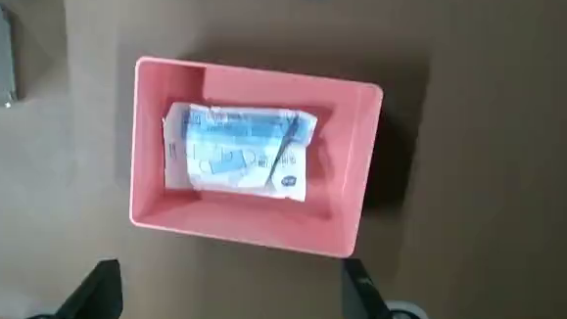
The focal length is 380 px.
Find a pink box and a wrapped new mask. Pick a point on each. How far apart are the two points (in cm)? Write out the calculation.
Pink box: pixel (254, 231), depth ≈ 55.8 cm
Wrapped new mask: pixel (236, 150), depth ≈ 58.6 cm
Difference in the image plane ≈ 12.1 cm
Depth difference = 58.6 - 55.8 = 2.8 cm
Distance = √(difference in the image plane² + depth difference²) = √(12.1² + 2.8²) = 12.4 cm
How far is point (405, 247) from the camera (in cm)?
61.6
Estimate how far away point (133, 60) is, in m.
0.604
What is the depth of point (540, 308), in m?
0.611
